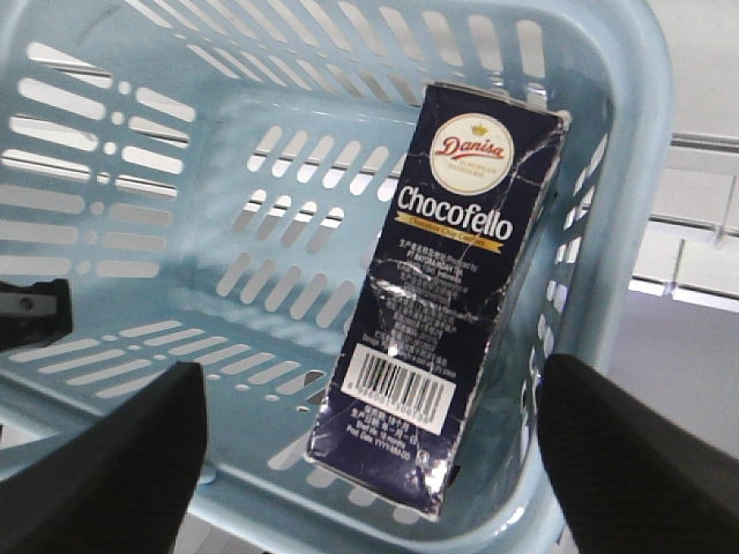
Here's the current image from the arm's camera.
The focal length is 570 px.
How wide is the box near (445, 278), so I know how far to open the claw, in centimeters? ~4.1 centimeters.
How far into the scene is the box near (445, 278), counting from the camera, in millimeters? ~166 millimeters.
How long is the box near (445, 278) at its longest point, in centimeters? ~11.9 centimeters.
